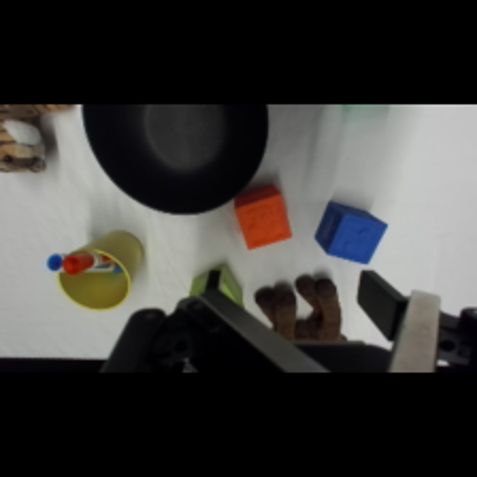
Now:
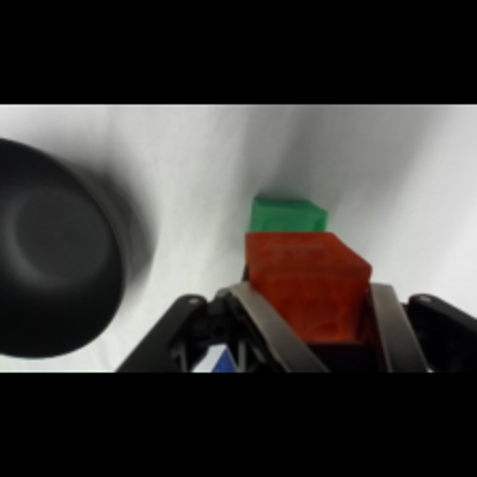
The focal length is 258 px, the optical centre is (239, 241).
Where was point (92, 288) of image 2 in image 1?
[217, 167]
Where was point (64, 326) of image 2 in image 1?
[210, 194]
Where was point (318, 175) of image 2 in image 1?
out of view
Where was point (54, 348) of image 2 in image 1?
[213, 203]
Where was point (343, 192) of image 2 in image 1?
out of view
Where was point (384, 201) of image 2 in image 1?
out of view
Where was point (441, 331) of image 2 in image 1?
on the gripper
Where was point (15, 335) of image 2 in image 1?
[179, 204]
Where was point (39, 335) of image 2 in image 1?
[195, 202]
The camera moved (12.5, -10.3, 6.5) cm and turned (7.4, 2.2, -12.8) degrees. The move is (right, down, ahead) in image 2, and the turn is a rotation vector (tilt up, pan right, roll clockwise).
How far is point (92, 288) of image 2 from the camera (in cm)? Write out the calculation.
Same point in image 1: (217, 167)
Lens distortion: small
With the camera's turn undone = (217, 167) rotated by (-7.4, -2.2, 12.8) degrees = (221, 198)
Disparity in x = 221 − 92 = 129 px
Pixels from centre = 221 − 239 = -18 px
Depth = (focal length × move right − pixels from centre × move ahead) ÷ disparity = (258 × 12.5 − (-18) × 6.5) ÷ 129 = (3225 − (-117)) ÷ 129 = 3342 ÷ 129 = 25.9 cm
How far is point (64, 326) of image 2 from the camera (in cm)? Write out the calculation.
Same point in image 1: (210, 194)
Lens distortion: small
With the camera's turn undone = (210, 194) rotated by (-7.4, -2.2, 12.8) degrees = (208, 221)
Disparity in x = 208 − 64 = 144 px
Pixels from centre = 208 − 239 = -31 px
Depth = (focal length × move right − pixels from centre × move ahead) ÷ disparity = (258 × 12.5 − (-31) × 6.5) ÷ 144 = (3225 − (-201.5)) ÷ 144 = 3426.5 ÷ 144 = 23.8 cm
